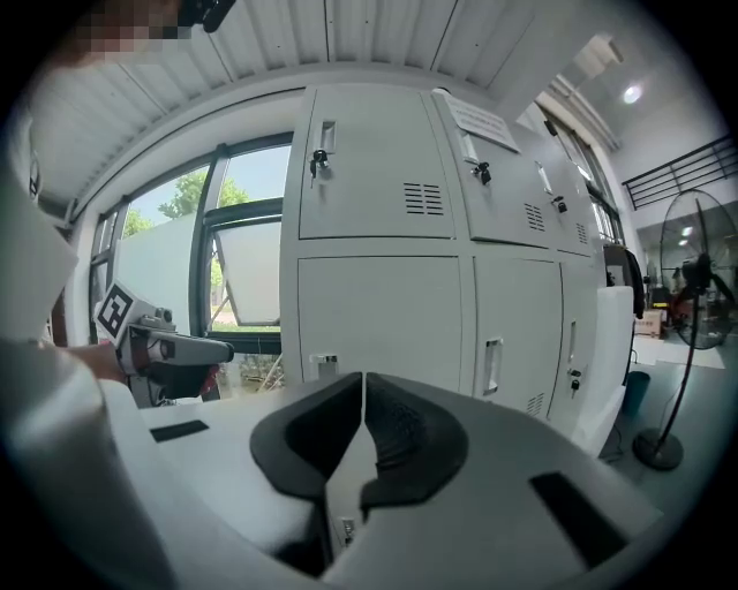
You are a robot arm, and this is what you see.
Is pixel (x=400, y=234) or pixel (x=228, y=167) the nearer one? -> Pixel (x=400, y=234).
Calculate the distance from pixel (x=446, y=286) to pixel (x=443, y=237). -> 3.3 in.
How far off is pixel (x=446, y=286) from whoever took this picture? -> 10.7 in.
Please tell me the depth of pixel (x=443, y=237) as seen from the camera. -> 10.9 in.
